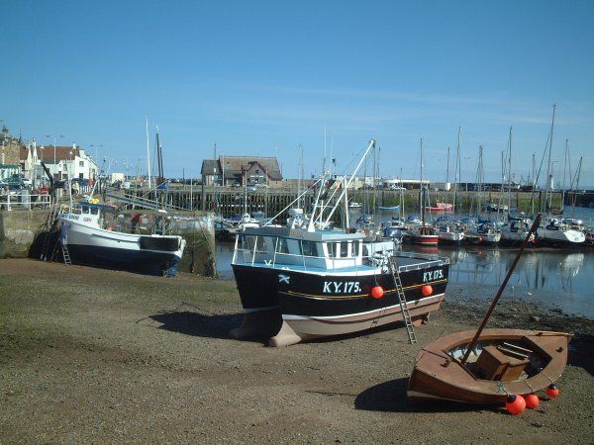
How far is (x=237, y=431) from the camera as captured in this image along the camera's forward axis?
29.8 ft

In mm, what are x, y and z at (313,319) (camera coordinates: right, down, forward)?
(416, 2484, 14602)

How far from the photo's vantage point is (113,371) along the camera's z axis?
1155 centimetres

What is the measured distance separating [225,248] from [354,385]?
32.7 meters

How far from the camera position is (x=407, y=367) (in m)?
12.9

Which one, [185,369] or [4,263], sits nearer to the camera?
[185,369]

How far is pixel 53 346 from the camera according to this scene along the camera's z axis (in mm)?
12867

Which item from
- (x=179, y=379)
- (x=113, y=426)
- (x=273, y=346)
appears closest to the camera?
(x=113, y=426)

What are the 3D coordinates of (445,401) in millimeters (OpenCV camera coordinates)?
(2685, 3238, 10328)

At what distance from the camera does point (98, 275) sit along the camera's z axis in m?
23.7

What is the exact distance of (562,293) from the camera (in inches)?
1133

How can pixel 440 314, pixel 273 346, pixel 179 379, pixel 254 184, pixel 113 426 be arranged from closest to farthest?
pixel 113 426 → pixel 179 379 → pixel 273 346 → pixel 440 314 → pixel 254 184

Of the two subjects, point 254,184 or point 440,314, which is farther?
point 254,184

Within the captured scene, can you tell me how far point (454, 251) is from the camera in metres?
45.5

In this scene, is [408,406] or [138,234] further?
[138,234]

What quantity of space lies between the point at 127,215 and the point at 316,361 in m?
19.7

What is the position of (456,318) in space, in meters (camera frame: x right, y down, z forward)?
(5.69, 3.44, 20.41)

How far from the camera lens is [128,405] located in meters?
9.79

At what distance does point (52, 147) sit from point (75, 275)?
54057mm

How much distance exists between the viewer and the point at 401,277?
16484 millimetres

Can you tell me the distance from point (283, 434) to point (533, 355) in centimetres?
573

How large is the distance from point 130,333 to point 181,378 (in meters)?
3.59

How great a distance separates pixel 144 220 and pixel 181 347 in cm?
1703
